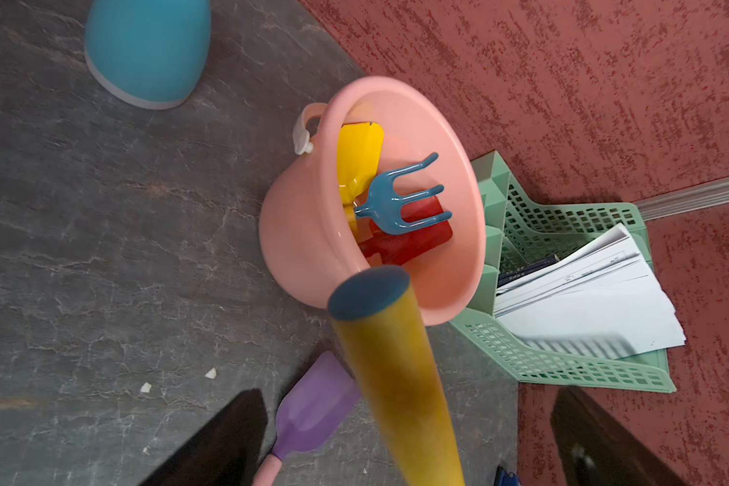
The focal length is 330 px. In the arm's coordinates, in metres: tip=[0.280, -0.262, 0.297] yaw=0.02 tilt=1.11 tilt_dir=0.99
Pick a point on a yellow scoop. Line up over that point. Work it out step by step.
Yellow scoop: at (359, 136)
Spot straight below the gripper: (409, 403)
Gap right in the picture: about 0.106 m (measured parallel to the ground, though from here the point appears left of the landing spot)
Gap up in the picture: about 0.216 m
Picture right, in the arm's axes = (cos(yaw), sin(yaw)) = (cos(0.02), sin(0.02)) = (1.000, 0.020)
Picture up, in the arm's axes = (-sin(yaw), cos(yaw)) = (-0.020, 1.000)
Move = gap right * picture right + gap up * picture up = 0.106 * (1.000, 0.020) + 0.216 * (-0.020, 1.000) = (0.102, 0.218) m
Goal = tip + move = (0.280, -0.262) + (0.102, 0.218) = (0.382, -0.044) m
Length of the move = sqrt(0.102^2 + 0.218^2) = 0.241 m
Lined up to begin with (within 0.02 m)? 0.241 >= 0.02, so no
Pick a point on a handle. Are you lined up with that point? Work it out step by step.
Handle: at (273, 464)
Spot straight below the gripper: (409, 403)
Gap right in the picture: about 0.108 m (measured parallel to the ground, though from here the point appears left of the landing spot)
Gap up in the picture: about -0.079 m
Picture right, in the arm's axes = (cos(yaw), sin(yaw)) = (cos(0.02), sin(0.02)) = (1.000, 0.020)
Picture up, in the arm's axes = (-sin(yaw), cos(yaw)) = (-0.020, 1.000)
Move = gap right * picture right + gap up * picture up = 0.108 * (1.000, 0.020) + (-0.079) * (-0.020, 1.000) = (0.110, -0.077) m
Goal = tip + move = (0.280, -0.262) + (0.110, -0.077) = (0.390, -0.339) m
Length of the move = sqrt(0.110^2 + (-0.077)^2) = 0.134 m
Lined up (within 0.02 m)? 0.134 >= 0.02, so no
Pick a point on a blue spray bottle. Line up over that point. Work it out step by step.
Blue spray bottle: at (147, 27)
Spot straight below the gripper: (409, 403)
Gap right in the picture: about -0.075 m
Gap up in the picture: about 0.229 m
Picture right, in the arm's axes = (cos(yaw), sin(yaw)) = (cos(0.02), sin(0.02)) = (1.000, 0.020)
Picture up, in the arm's axes = (-sin(yaw), cos(yaw)) = (-0.020, 1.000)
Move = gap right * picture right + gap up * picture up = -0.075 * (1.000, 0.020) + 0.229 * (-0.020, 1.000) = (-0.080, 0.228) m
Goal = tip + move = (0.280, -0.262) + (-0.080, 0.228) = (0.200, -0.034) m
Length of the move = sqrt((-0.080)^2 + 0.228^2) = 0.242 m
Lined up to begin with (within 0.02 m)? 0.242 >= 0.02, so no
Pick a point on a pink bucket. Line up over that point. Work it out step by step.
Pink bucket: at (311, 252)
Spot straight below the gripper: (409, 403)
Gap right in the picture: about 0.064 m (measured parallel to the ground, though from here the point appears left of the landing spot)
Gap up in the picture: about 0.087 m
Picture right, in the arm's axes = (cos(yaw), sin(yaw)) = (cos(0.02), sin(0.02)) = (1.000, 0.020)
Picture up, in the arm's axes = (-sin(yaw), cos(yaw)) = (-0.020, 1.000)
Move = gap right * picture right + gap up * picture up = 0.064 * (1.000, 0.020) + 0.087 * (-0.020, 1.000) = (0.062, 0.088) m
Goal = tip + move = (0.280, -0.262) + (0.062, 0.088) = (0.342, -0.174) m
Length of the move = sqrt(0.062^2 + 0.088^2) = 0.108 m
Lined up to begin with (within 0.02 m)? 0.108 >= 0.02, so no
